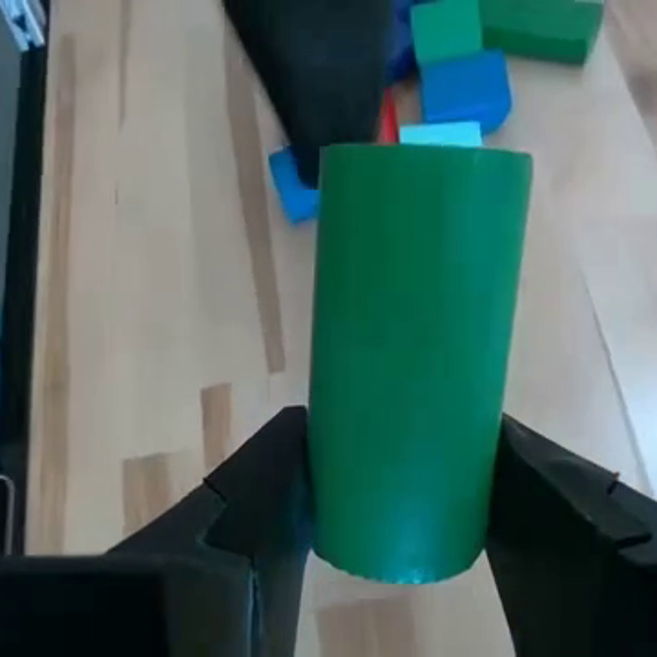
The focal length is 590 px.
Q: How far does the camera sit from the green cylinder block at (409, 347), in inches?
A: 3.2 in
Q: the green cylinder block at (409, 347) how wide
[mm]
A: 29 mm
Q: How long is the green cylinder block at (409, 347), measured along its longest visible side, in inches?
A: 2.5 in
